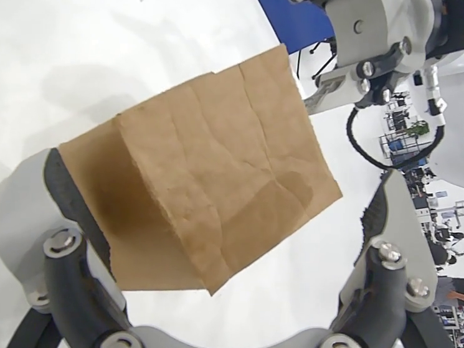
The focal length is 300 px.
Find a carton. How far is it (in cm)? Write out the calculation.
Position in the image: (215, 174)
Edge pixels: (167, 90), (246, 267)
Apparent size = √((246 − 167)² + (267 − 90)²) = 194 px
Physical size ≈ 8.0 cm
Depth = focal length × physical size ÷ apparent size = 300 × 8.0 ÷ 194 = 12.4 cm
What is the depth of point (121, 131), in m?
0.107
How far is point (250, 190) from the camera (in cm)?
13.3
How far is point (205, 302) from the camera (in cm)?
23.2
